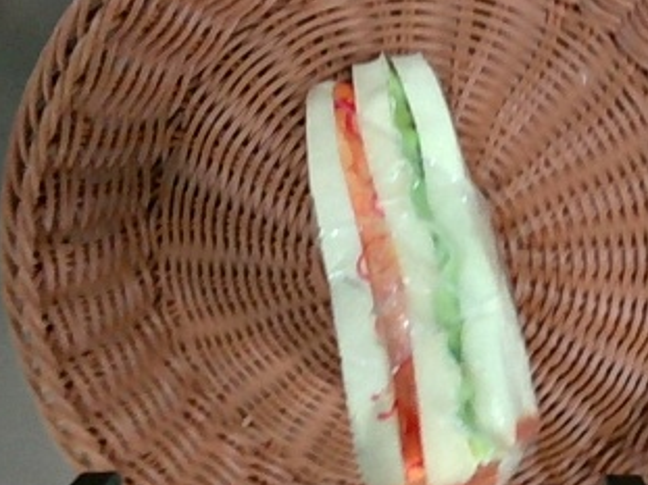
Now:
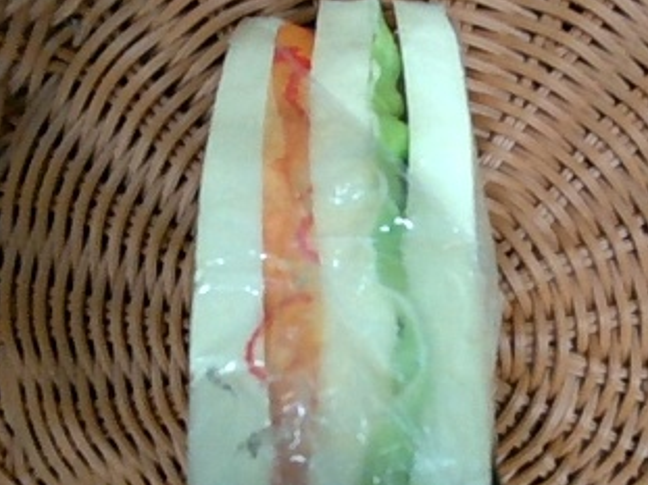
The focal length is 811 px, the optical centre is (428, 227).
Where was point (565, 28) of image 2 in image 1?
[475, 49]
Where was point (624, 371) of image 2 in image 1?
[560, 254]
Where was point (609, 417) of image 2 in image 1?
[558, 284]
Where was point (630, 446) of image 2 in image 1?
[576, 300]
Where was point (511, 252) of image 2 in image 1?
[473, 195]
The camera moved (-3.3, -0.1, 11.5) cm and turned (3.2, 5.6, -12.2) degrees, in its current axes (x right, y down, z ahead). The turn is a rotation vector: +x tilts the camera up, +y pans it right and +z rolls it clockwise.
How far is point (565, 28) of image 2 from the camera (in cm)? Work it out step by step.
Match in image 1: (475, 49)
Lens distortion: small
Without the rotation = (475, 49) rotated by (-3.2, -5.6, 12.2) degrees = (427, 101)
Shift in x = 427 - 565 = -138 px
Pixels from centre = 427 - 428 = -1 px
Depth = (focal length * move right - pixels from centre * move ahead) / shift = (811 * (-3.3) - (-1) * 11.5) / (-138) = (-2676.3 - (-11.5)) / (-138) = -2664.8 / (-138) = 19.3 cm
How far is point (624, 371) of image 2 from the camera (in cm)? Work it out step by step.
Match in image 1: (560, 254)
Lens distortion: small
Without the rotation = (560, 254) rotated by (-3.2, -5.6, 12.2) degrees = (467, 317)
Shift in x = 467 - 624 = -157 px
Pixels from centre = 467 - 428 = 39 px
Depth = (focal length * move right - pixels from centre * move ahead) / shift = (811 * (-3.3) - 39 * 11.5) / (-157) = (-2676.3 - 448.5) / (-157) = -3124.8 / (-157) = 19.9 cm
